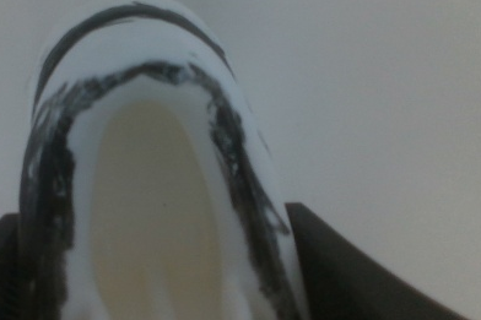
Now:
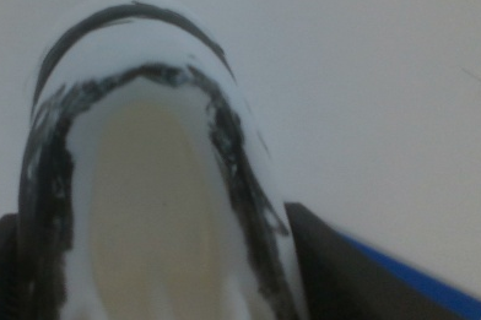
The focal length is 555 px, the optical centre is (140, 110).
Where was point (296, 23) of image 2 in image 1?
out of view
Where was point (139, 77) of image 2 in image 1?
moved
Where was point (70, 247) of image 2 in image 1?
moved
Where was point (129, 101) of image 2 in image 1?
moved
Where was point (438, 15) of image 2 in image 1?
out of view
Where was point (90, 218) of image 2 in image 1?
moved
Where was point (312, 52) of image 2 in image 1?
out of view
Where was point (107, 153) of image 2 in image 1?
moved
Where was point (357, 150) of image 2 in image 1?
out of view
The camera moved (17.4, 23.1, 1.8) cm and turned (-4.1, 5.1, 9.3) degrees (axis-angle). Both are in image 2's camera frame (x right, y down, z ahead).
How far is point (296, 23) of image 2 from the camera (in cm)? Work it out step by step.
In image 1: out of view, so can't triangulate
Estimated depth ≈ 22.1 cm
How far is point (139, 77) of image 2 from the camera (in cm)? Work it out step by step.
In image 1: it moved, so can't triangulate
Estimated depth ≈ 10.4 cm
